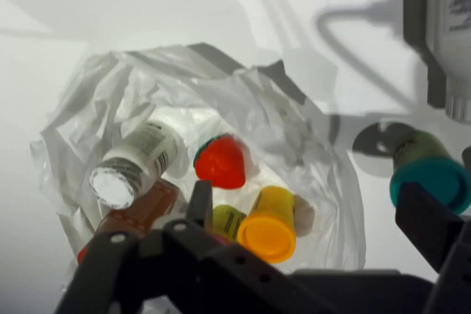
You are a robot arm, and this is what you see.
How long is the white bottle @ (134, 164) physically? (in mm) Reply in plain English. The longest side of the white bottle @ (134, 164) is approximately 89 millimeters.
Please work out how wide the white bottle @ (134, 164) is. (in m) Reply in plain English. Measured across, the white bottle @ (134, 164) comes to 0.042 meters.
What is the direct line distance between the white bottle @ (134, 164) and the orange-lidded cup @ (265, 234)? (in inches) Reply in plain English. The white bottle @ (134, 164) and the orange-lidded cup @ (265, 234) sit about 4.9 inches from each other.
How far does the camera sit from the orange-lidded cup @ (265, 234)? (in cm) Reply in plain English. The z-distance from the camera to the orange-lidded cup @ (265, 234) is 29.9 centimeters.
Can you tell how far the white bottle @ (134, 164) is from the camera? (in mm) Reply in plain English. The white bottle @ (134, 164) is at a depth of 276 millimeters.
